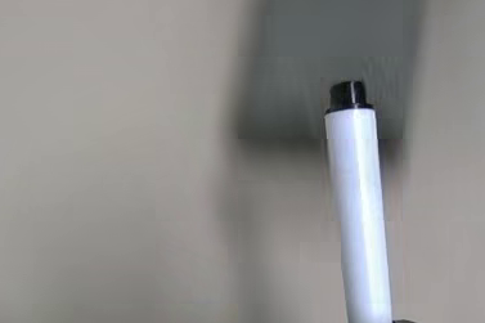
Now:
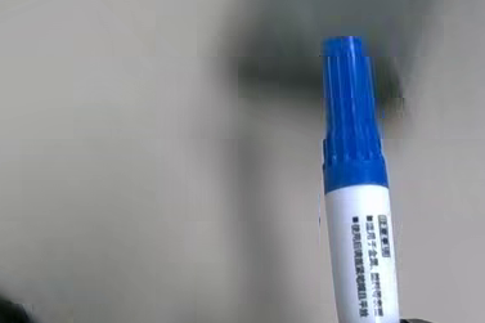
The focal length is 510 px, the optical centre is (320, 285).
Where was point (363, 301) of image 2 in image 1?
moved
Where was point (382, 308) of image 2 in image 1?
moved
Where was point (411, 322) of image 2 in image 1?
on the gripper
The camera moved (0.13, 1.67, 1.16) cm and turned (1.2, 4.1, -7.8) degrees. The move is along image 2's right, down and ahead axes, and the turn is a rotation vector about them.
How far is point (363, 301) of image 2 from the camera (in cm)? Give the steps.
Match in image 1: it moved, so can't triangulate
Depth by eye ≈ 9.5 cm
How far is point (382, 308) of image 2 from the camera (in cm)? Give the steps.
Match in image 1: it moved, so can't triangulate
Depth by eye ≈ 9.5 cm
